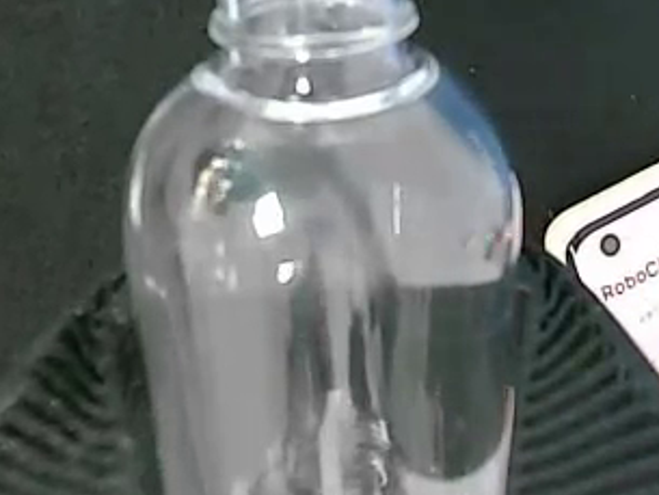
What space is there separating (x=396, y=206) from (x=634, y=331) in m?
0.130

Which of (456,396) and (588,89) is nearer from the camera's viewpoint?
(456,396)

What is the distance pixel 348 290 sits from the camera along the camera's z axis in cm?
11.2

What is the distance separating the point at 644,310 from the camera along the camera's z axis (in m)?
0.224

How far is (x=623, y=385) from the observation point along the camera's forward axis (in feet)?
0.344

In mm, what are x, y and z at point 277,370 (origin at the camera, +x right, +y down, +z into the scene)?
(-6, 14, 113)

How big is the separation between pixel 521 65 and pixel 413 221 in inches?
4.44

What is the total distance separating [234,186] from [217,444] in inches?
1.17

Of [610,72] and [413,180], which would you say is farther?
[610,72]

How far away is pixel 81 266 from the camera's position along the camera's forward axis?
0.199 meters

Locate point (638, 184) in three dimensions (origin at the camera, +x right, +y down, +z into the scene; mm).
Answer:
(71, -14, 221)

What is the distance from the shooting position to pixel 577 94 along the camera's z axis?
0.217 meters

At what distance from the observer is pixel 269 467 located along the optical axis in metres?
0.117

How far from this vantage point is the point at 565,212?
0.218m

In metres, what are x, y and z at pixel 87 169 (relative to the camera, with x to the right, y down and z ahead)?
(-0.048, -0.016, 0.197)

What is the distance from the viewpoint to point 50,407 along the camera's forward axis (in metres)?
0.105

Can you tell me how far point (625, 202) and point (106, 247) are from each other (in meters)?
0.114

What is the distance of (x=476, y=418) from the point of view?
120 mm
